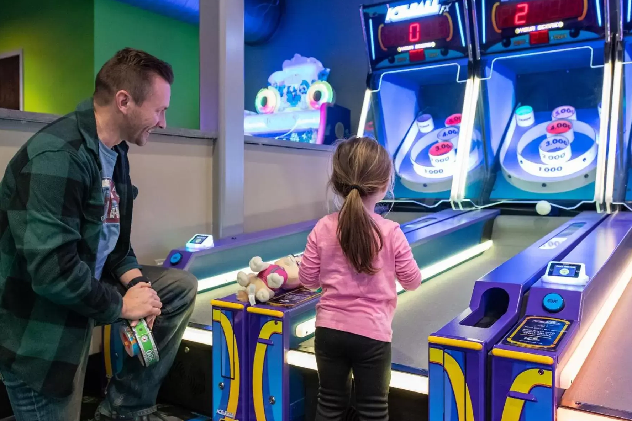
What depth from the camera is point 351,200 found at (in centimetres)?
150

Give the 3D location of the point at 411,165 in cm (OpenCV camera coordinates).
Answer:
(72, -34, 411)

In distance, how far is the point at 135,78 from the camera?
147 centimetres

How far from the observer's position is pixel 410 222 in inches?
131

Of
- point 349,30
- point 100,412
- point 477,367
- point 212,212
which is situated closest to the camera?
point 477,367

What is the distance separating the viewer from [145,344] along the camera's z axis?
1.52 m

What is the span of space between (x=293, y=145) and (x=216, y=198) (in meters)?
0.84

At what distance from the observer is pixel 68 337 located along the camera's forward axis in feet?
4.56

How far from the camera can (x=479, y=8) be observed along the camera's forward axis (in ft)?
12.3

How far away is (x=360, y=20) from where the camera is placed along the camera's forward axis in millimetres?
5541

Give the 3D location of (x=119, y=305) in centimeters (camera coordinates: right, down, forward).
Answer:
(-51, 25, 144)

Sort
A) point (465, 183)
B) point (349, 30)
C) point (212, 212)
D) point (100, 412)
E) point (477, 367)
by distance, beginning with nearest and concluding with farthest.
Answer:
point (477, 367) → point (100, 412) → point (212, 212) → point (465, 183) → point (349, 30)

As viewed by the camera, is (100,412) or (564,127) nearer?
(100,412)

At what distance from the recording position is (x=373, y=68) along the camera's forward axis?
13.8ft

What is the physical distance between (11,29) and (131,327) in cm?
658

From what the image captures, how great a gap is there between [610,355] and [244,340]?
3.93 feet

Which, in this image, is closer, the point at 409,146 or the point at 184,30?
the point at 409,146

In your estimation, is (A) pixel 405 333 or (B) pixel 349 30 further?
(B) pixel 349 30

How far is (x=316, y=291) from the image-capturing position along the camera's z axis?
2095mm

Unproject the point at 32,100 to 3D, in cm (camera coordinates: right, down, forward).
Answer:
(-331, -129, 645)

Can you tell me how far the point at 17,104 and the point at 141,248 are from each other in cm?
505

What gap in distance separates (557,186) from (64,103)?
5108mm

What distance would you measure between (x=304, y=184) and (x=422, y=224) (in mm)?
1022
